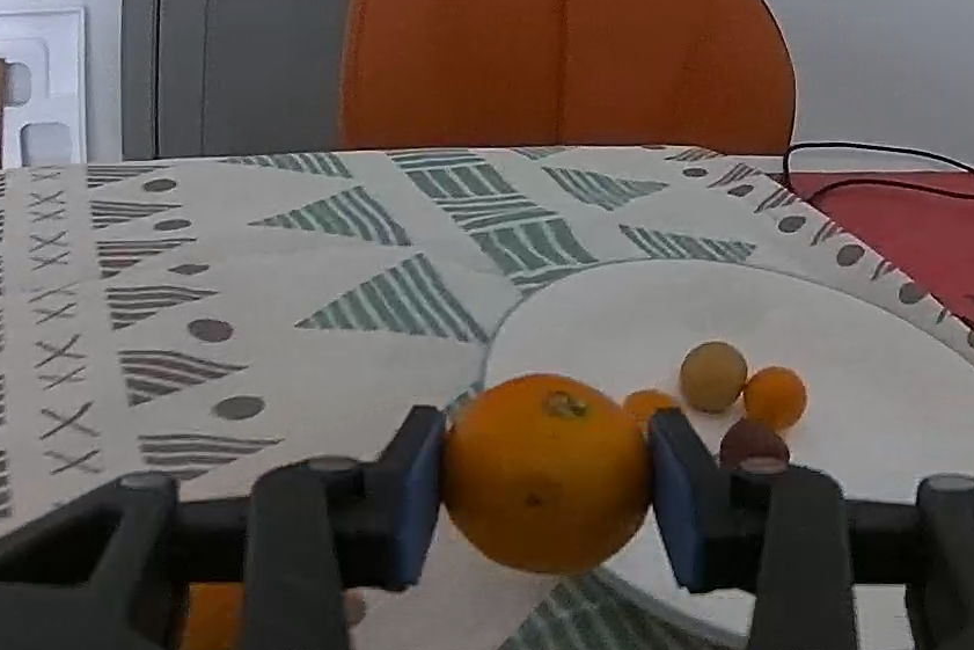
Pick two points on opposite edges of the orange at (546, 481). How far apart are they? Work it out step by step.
Real size ≈ 3.3 cm
Opposite edges: (546, 374), (546, 572)
Size in pixels = 572 - 374 = 198 px
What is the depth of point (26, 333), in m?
0.29
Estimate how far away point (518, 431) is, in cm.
13.3
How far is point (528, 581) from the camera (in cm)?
23.5
